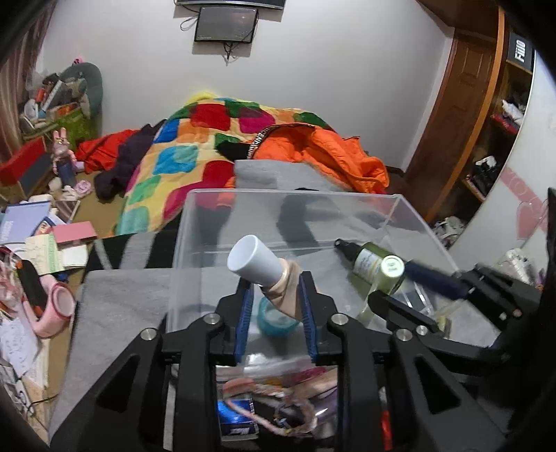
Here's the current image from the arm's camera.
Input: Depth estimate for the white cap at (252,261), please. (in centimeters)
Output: around 9.5 cm
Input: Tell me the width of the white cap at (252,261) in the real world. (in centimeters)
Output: around 1.9 cm
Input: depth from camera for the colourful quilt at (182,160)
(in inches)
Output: around 21.3 in
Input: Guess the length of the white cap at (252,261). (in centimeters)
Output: around 2.9 cm
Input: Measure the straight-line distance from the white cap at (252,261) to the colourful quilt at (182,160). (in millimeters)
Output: around 550 mm
